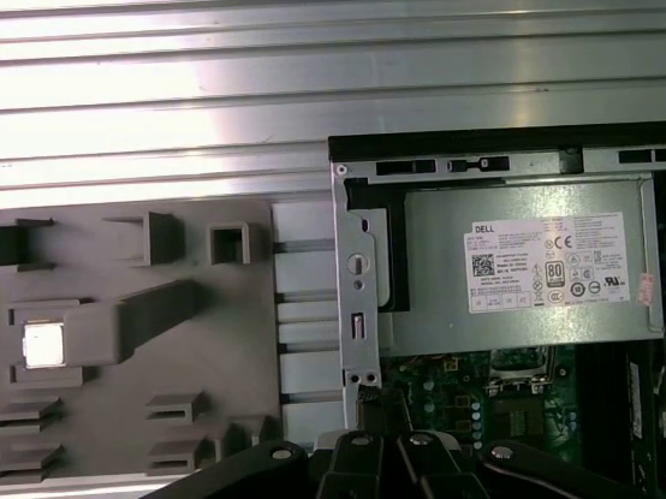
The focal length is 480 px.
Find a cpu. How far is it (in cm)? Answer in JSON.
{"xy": [47, 345], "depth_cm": 35.3}
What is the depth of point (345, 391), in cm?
20.4
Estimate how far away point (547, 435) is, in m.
0.360
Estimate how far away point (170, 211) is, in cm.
37.5
